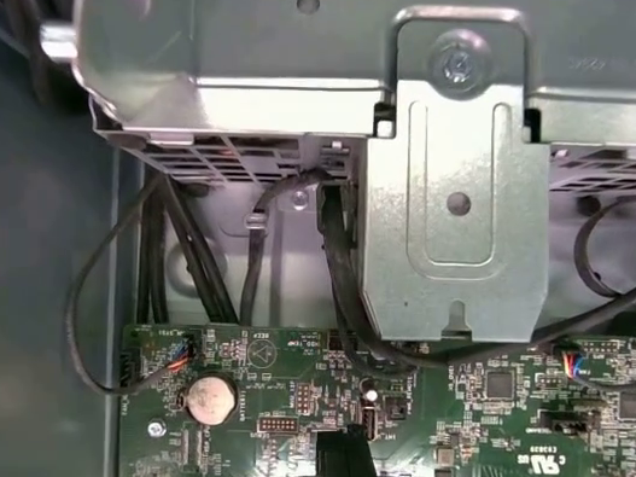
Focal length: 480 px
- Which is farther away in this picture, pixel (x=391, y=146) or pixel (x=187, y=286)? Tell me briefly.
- Pixel (x=187, y=286) is the more distant one.
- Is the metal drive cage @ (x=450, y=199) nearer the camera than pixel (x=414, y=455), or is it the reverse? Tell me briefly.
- The metal drive cage @ (x=450, y=199) sits closer.
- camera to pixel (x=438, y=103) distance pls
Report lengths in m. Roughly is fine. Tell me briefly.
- Around 0.13 metres.
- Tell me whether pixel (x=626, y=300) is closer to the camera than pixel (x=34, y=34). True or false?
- False.
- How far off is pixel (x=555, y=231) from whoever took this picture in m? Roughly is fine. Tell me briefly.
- It's 0.22 metres away.
